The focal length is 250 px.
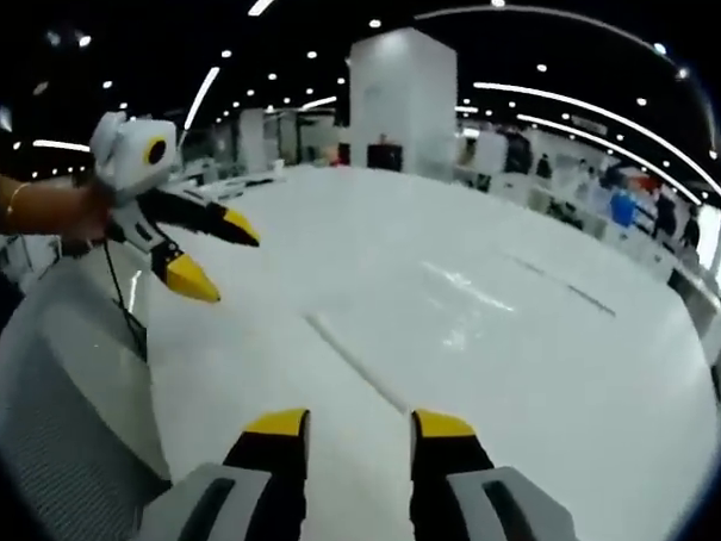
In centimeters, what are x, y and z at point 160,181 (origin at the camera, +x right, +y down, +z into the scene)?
(-19.3, -9.0, 17.6)

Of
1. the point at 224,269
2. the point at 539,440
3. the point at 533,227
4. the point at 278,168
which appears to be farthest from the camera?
the point at 278,168

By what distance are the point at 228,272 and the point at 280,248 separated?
0.102 meters

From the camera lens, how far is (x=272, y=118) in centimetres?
385.6

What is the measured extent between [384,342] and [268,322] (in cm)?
12.7

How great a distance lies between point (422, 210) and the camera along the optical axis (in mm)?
623

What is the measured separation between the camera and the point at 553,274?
0.369m

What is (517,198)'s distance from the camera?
1884 millimetres

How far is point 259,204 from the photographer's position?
2.186 ft

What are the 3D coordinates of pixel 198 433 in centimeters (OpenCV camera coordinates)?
(-13.0, 12.8, 13.8)

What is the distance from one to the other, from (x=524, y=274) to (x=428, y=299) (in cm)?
20.7

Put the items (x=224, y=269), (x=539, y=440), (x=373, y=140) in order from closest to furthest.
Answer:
(x=539, y=440), (x=224, y=269), (x=373, y=140)

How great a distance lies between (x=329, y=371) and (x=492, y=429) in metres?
0.151

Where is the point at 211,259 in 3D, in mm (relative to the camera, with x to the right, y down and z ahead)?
(-259, -23, 384)

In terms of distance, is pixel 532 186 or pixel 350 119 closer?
pixel 532 186

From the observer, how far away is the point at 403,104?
1919 mm

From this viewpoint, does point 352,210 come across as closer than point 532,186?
Yes

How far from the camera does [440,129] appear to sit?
6.910ft

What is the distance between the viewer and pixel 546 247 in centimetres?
48.3

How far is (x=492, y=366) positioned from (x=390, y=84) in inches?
99.11

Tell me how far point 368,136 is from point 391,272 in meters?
2.338

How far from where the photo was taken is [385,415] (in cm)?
17.2

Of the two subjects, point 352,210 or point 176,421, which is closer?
point 176,421
